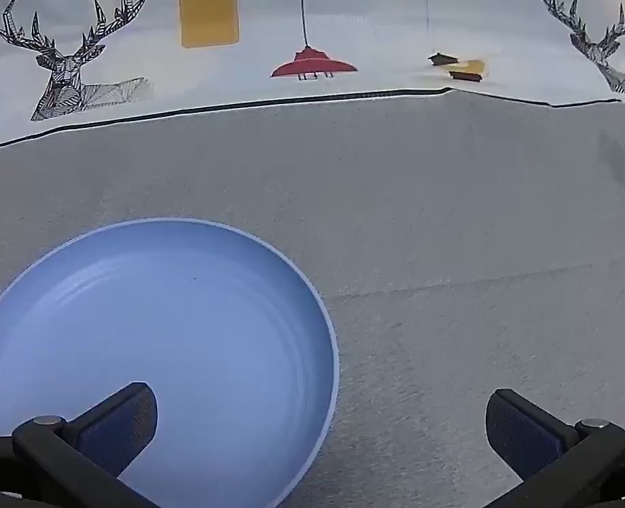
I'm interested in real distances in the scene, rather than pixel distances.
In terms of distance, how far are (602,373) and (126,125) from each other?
0.40 metres

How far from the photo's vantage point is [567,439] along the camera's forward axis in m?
0.09

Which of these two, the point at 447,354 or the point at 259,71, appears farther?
the point at 259,71

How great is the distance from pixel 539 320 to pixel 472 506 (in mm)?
125

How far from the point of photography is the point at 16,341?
0.25 meters

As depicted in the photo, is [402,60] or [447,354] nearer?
[447,354]

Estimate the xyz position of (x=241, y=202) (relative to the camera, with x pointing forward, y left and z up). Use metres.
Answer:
(0.345, 0.049, 0.035)

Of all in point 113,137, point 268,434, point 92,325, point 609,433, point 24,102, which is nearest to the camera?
point 609,433

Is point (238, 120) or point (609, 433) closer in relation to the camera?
point (609, 433)

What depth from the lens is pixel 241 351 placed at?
263 millimetres

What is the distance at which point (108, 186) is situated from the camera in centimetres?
35.6

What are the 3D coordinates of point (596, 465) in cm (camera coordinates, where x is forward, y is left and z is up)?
(7.0, -4.7, -3.5)

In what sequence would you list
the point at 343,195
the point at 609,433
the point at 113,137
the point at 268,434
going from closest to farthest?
the point at 609,433 < the point at 268,434 < the point at 343,195 < the point at 113,137

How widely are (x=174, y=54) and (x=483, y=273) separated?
375mm

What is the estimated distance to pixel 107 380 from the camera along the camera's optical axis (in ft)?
0.81

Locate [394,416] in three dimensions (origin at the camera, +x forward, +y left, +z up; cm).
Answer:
(24.2, -4.1, -8.1)

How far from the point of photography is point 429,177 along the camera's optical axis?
1.199 feet

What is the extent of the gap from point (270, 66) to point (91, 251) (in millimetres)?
273

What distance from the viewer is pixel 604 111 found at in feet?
1.46

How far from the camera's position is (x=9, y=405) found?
228mm

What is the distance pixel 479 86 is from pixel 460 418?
328 mm

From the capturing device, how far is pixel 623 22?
51.9 cm

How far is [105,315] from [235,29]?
0.35 meters
